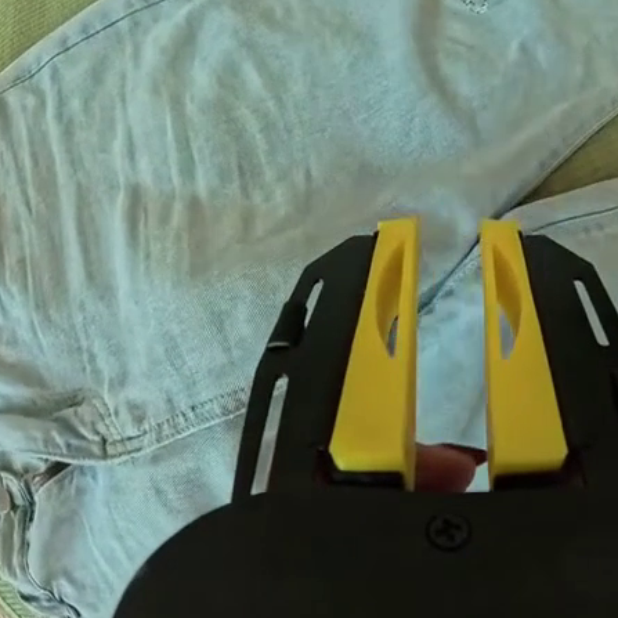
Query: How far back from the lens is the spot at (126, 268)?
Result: The spot at (126, 268) appears at a camera distance of 0.248 m.
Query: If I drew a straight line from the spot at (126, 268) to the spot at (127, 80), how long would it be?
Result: The direct distance between the spot at (126, 268) and the spot at (127, 80) works out to 0.141 m.
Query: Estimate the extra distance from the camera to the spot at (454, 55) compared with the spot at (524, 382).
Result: Along the optical axis, the spot at (454, 55) is offset behind the spot at (524, 382) by 0.167 m.
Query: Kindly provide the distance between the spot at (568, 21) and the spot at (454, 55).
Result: Measured point to point, the spot at (568, 21) and the spot at (454, 55) are 0.132 m apart.
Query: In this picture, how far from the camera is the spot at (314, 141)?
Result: The distance from the camera to the spot at (314, 141) is 0.243 m.
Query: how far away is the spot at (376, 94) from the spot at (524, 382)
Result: The spot at (376, 94) lies at a distance from the spot at (524, 382) of about 0.239 m.
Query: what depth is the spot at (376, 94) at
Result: From where the picture was taken, the spot at (376, 94) is about 0.242 m away.
